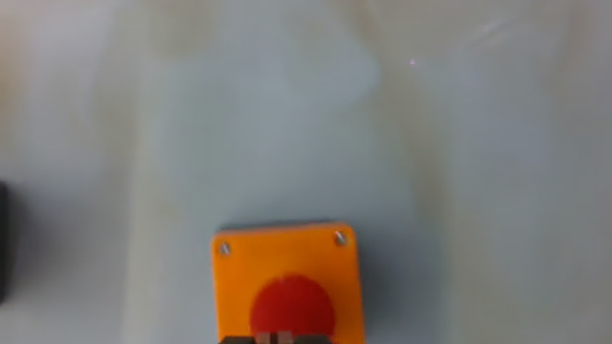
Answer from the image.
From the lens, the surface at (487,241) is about 386 millimeters away.
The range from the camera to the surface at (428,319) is 381 millimeters.
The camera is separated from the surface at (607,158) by 395 millimeters.
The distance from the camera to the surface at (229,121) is 372 millimeters.
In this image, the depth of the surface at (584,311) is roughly 391 millimeters.
